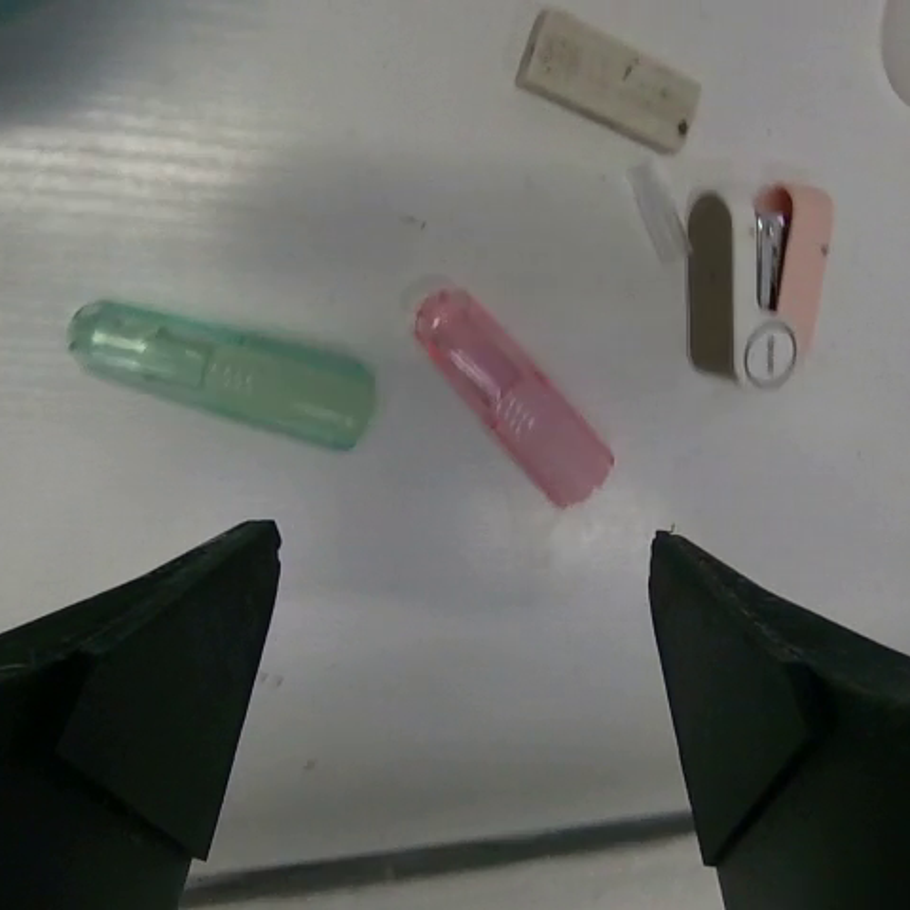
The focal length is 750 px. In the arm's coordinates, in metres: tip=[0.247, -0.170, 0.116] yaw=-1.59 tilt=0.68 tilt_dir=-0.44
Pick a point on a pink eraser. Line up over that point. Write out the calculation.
Pink eraser: pixel (512, 397)
Where the gripper would land: (374, 434)
Offset right in the image ≈ 0.043 m
Offset up in the image ≈ 0.013 m
Image right, in the arm's axes = (cos(yaw), sin(yaw)) = (cos(-1.59), sin(-1.59)) = (-0.019, -1.000)
Image up, in the arm's axes = (-sin(yaw), cos(yaw)) = (1.000, -0.019)
Move = offset right · image right + offset up · image up = 0.043 · (-0.019, -1.000) + 0.013 · (1.000, -0.019) = (0.012, -0.043) m
Goal = tip + move = (0.247, -0.170) + (0.012, -0.043) = (0.259, -0.213) m
Distance to move = √(0.012² + (-0.043)²) = 0.045 m
Lined up before moving (within 0.02 m)? 0.045 ≥ 0.02, so no
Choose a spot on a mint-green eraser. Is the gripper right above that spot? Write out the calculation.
Mint-green eraser: pixel (224, 372)
Where the gripper would land: (374, 434)
Offset right in the image ≈ -0.043 m
Offset up in the image ≈ 0.023 m
Image right, in the arm's axes = (cos(yaw), sin(yaw)) = (cos(-1.59), sin(-1.59)) = (-0.019, -1.000)
Image up, in the arm's axes = (-sin(yaw), cos(yaw)) = (1.000, -0.019)
Move = offset right · image right + offset up · image up = -0.043 · (-0.019, -1.000) + 0.023 · (1.000, -0.019) = (0.024, 0.043) m
Goal = tip + move = (0.247, -0.170) + (0.024, 0.043) = (0.271, -0.127) m
Distance to move = √(0.024² + 0.043²) = 0.049 m
Lined up (within 0.02 m)? 0.049 ≥ 0.02, so no
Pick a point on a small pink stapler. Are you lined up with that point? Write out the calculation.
Small pink stapler: pixel (763, 285)
Where the gripper would land: (374, 434)
Offset right in the image ≈ 0.120 m
Offset up in the image ≈ 0.048 m
Image right, in the arm's axes = (cos(yaw), sin(yaw)) = (cos(-1.59), sin(-1.59)) = (-0.019, -1.000)
Image up, in the arm's axes = (-sin(yaw), cos(yaw)) = (1.000, -0.019)
Move = offset right · image right + offset up · image up = 0.120 · (-0.019, -1.000) + 0.048 · (1.000, -0.019) = (0.046, -0.121) m
Goal = tip + move = (0.247, -0.170) + (0.046, -0.121) = (0.293, -0.291) m
Distance to move = √(0.046² + (-0.121)²) = 0.129 m
Lined up (within 0.02 m)? 0.129 ≥ 0.02, so no
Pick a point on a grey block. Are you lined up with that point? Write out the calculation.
Grey block: pixel (605, 82)
Where the gripper would land: (374, 434)
Offset right in the image ≈ 0.068 m
Offset up in the image ≈ 0.105 m
Image right, in the arm's axes = (cos(yaw), sin(yaw)) = (cos(-1.59), sin(-1.59)) = (-0.019, -1.000)
Image up, in the arm's axes = (-sin(yaw), cos(yaw)) = (1.000, -0.019)
Move = offset right · image right + offset up · image up = 0.068 · (-0.019, -1.000) + 0.105 · (1.000, -0.019) = (0.104, -0.070) m
Goal = tip + move = (0.247, -0.170) + (0.104, -0.070) = (0.351, -0.240) m
Distance to move = √(0.104² + (-0.070)²) = 0.125 m
Lined up (within 0.02 m)? 0.125 ≥ 0.02, so no
